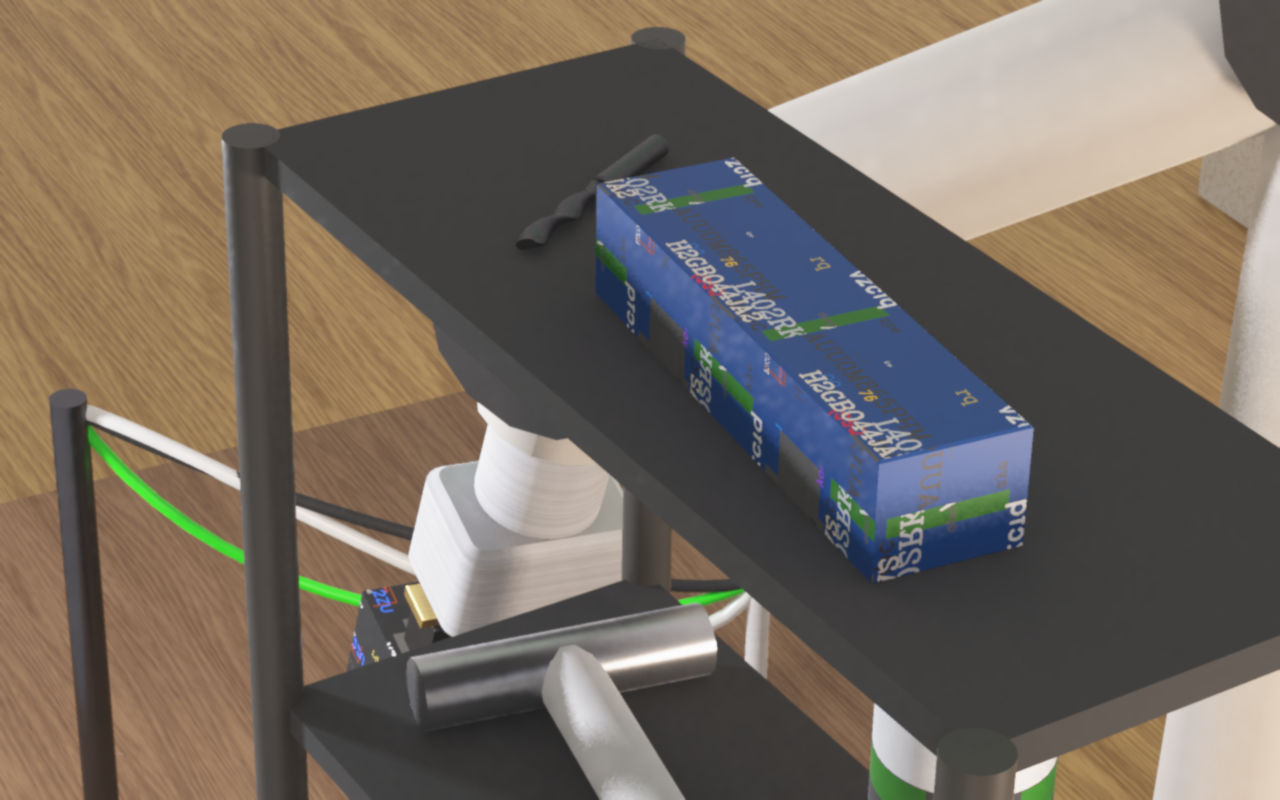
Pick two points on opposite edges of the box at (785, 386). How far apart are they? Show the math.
True size: about 5.8 cm
Edge pixels: (733, 437), (884, 294)
Size in the image = sqrt((884 - 733)^2 + (437 - 294)^2) = 208 px
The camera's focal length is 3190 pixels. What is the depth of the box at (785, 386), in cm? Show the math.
Depth = focal length * true size / size in the image = 3190 * 5.8 / 208 = 89.0 cm
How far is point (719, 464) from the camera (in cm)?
87.8
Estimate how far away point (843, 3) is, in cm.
491.5
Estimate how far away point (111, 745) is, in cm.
172.3
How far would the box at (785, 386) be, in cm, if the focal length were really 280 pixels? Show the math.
Depth = focal length * true size / size in the image = 280 * 5.8 / 208 = 7.8 cm
